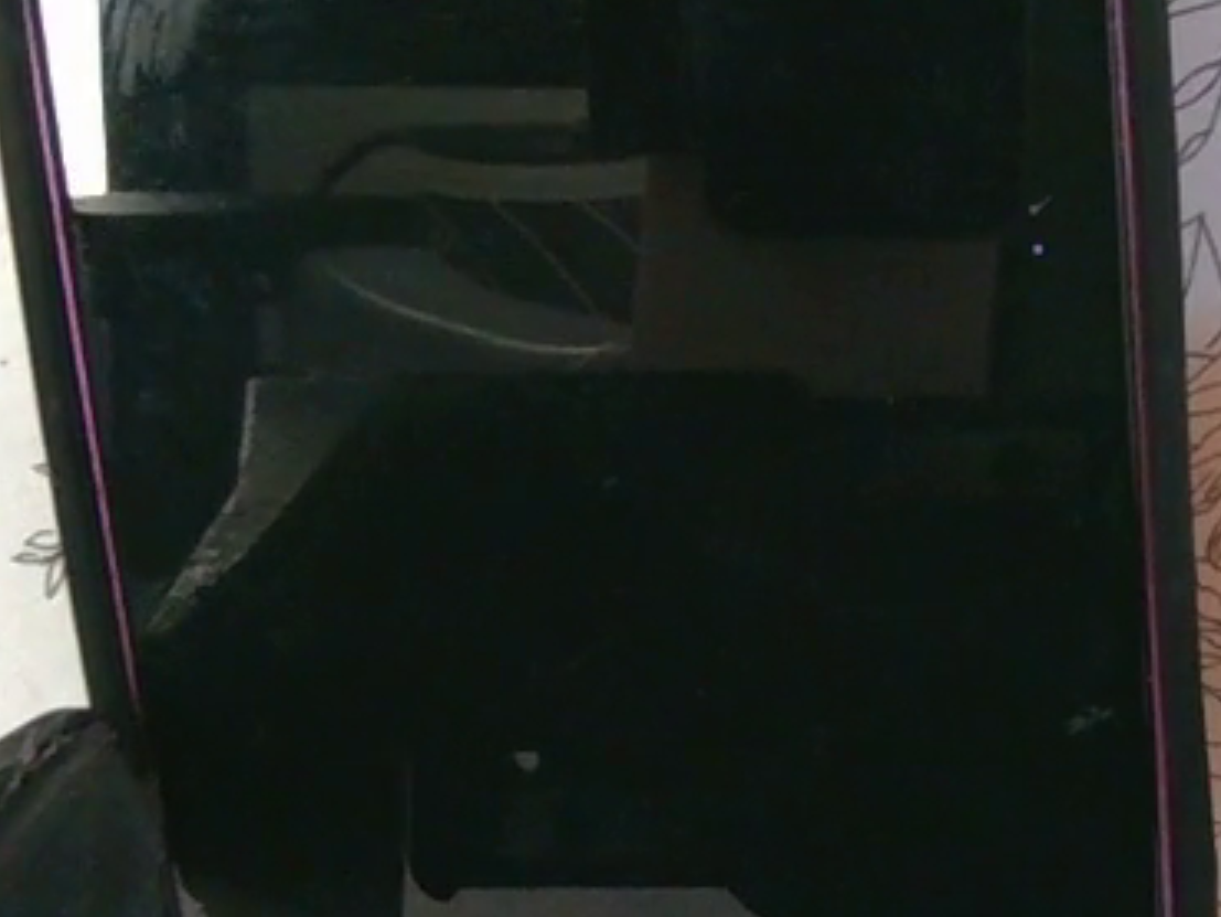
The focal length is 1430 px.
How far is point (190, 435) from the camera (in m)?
0.104
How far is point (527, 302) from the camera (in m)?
0.103
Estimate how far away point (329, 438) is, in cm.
10.4
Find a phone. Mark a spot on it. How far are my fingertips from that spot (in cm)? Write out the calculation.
Where the fingertips would meet: pixel (799, 780), depth: about 9.5 cm
Phone: pixel (633, 302), depth: about 10.4 cm
Ahead = object depth - fingertip depth = 10.4 - 9.5 = 0.9 cm
Right of the fingertips: about -1.2 cm
Down from the fingertips: about -3.2 cm
Straight-line distance = sqrt(ahead^2 + right^2 + down^2) = sqrt(0.9^2 + (-1.2)^2 + (-3.2)^2) = 3.5 cm
